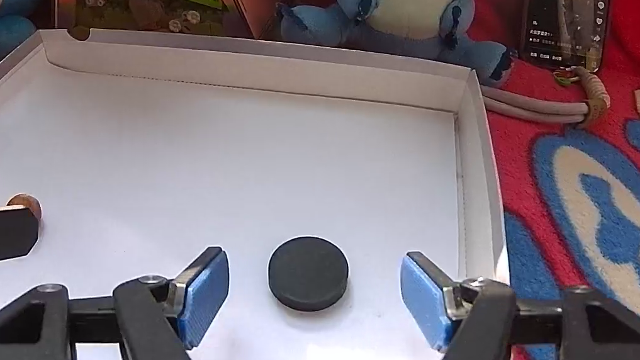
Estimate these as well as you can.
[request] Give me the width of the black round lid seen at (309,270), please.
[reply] 3.2 cm
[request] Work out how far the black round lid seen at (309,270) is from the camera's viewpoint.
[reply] 18.6 cm
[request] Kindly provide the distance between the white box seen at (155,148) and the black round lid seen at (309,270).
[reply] 11.6 cm
